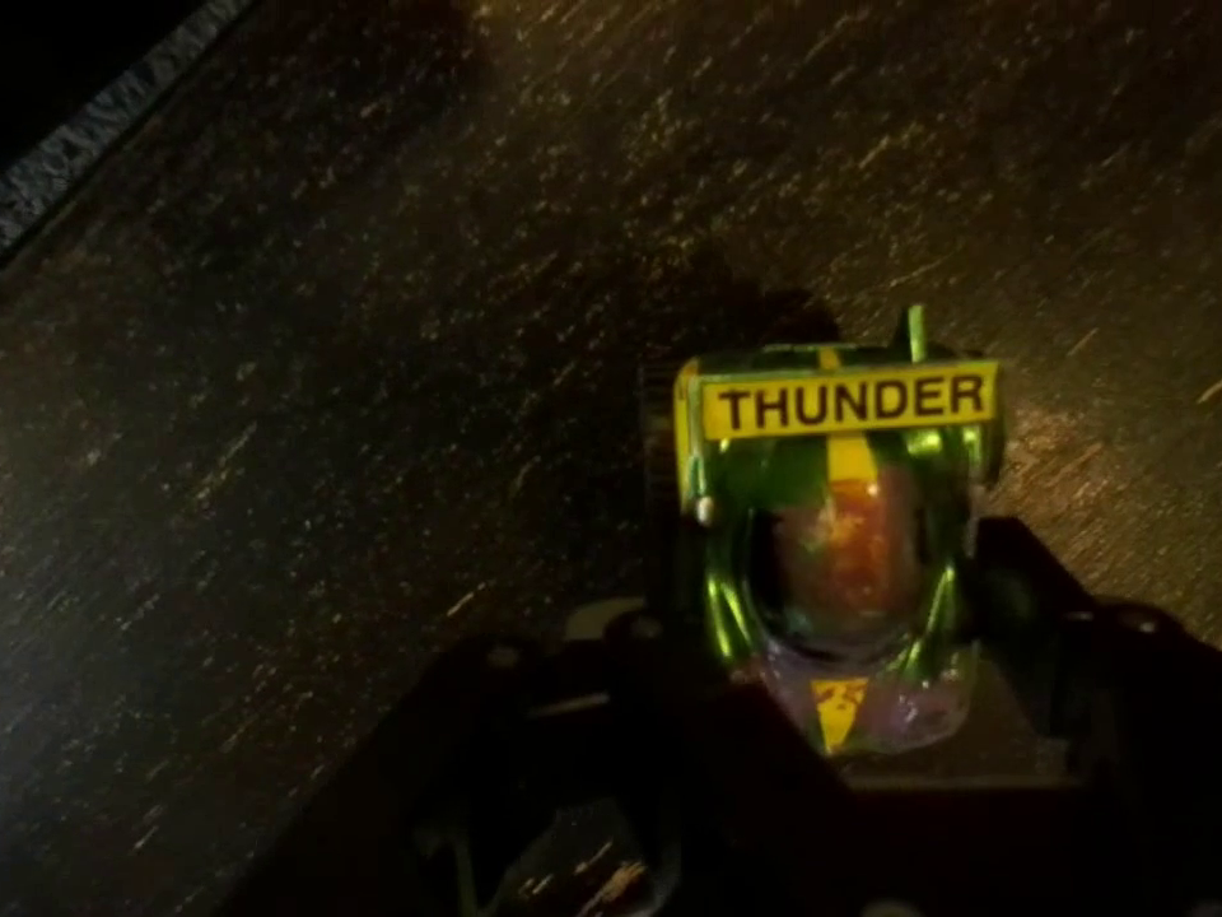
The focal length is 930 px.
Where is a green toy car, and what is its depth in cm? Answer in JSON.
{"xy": [830, 441], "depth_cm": 15.3}
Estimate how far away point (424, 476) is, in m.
0.216
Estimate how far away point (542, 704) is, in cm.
11.3
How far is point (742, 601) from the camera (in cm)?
16.0
